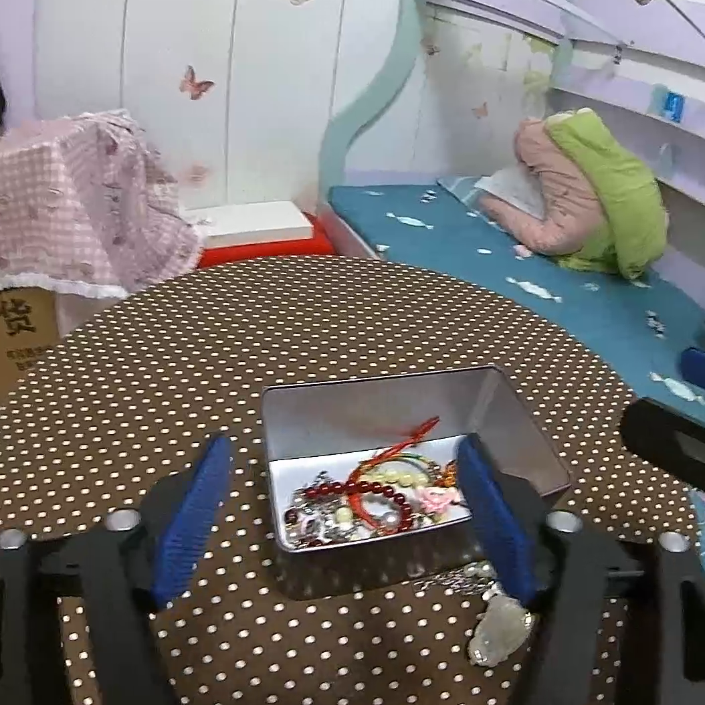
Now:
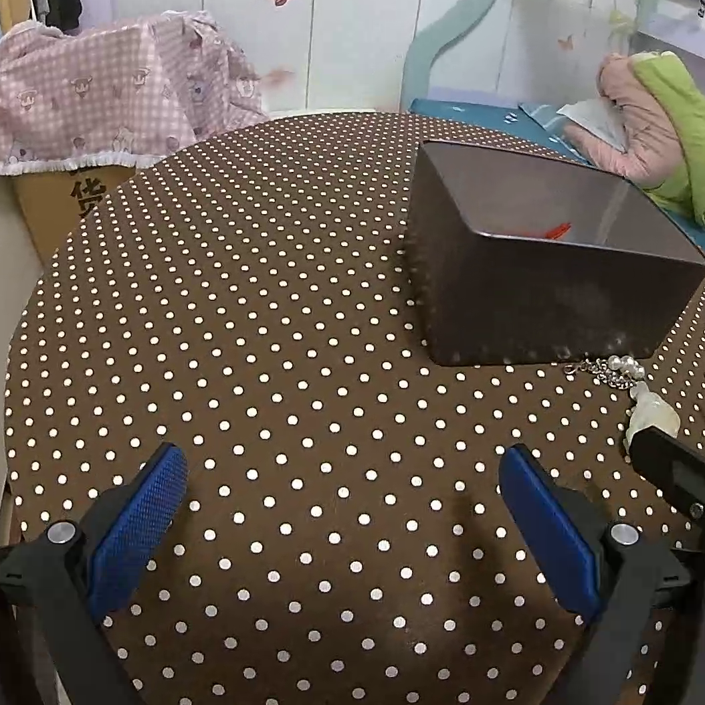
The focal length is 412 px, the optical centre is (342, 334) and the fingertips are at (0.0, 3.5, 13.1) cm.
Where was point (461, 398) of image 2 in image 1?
[310, 629]
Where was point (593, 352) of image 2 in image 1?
[447, 564]
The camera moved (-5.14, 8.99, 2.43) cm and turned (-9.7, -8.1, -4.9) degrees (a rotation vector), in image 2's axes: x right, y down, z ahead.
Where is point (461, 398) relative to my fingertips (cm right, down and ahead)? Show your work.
In image 1: (310, 629)
Lens distortion: too large to triangulate
Estimated depth: about 16.6 cm
Right of the camera: about 5.0 cm
Down from the camera: about 2.7 cm
Offset = (right, down, depth) - fingertips = (5.0, 2.7, 16.6) - (0.0, 3.5, 13.1) = (5.0, -0.8, 3.5) cm
Is that point where the fingertips would close? no
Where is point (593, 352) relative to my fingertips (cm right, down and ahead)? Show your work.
In image 1: (447, 564)
Lens distortion: too large to triangulate
Estimated depth: about 17.4 cm
Right of the camera: about 12.3 cm
Down from the camera: about 0.9 cm
Offset = (right, down, depth) - fingertips = (12.3, 0.9, 17.4) - (0.0, 3.5, 13.1) = (12.3, -2.6, 4.3) cm
Is that point where the fingertips would close? no
